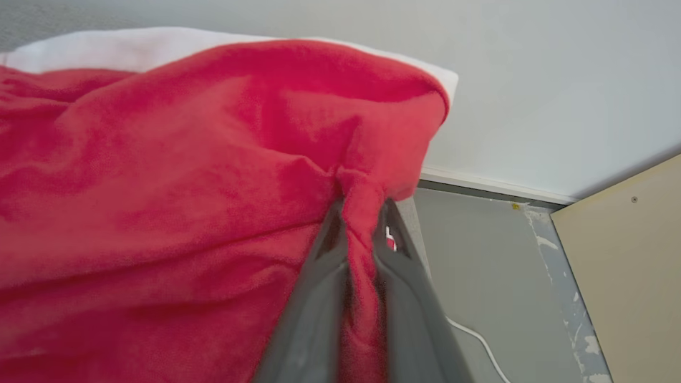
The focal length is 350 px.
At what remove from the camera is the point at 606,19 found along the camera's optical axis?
39.1cm

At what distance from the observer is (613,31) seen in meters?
0.406

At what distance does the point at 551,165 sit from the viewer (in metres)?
0.649

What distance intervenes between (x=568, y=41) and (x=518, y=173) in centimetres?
30.4

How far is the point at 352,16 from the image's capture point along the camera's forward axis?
37.8 cm

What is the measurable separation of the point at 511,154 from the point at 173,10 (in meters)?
0.545

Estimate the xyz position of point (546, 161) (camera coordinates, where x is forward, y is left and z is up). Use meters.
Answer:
(0.638, -0.397, 0.059)

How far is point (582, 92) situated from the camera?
1.602ft

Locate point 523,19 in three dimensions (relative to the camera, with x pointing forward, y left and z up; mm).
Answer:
(388, -213, 201)

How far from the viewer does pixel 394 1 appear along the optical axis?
14.43 inches

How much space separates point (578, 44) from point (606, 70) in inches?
3.08

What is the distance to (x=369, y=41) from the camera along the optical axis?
1.325 ft

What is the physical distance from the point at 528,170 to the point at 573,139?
103mm

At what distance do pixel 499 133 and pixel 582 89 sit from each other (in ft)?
0.434

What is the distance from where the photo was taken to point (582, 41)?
41.5 cm

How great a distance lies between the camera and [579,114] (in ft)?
1.732

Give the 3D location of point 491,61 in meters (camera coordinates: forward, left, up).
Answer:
(0.437, -0.195, 0.168)
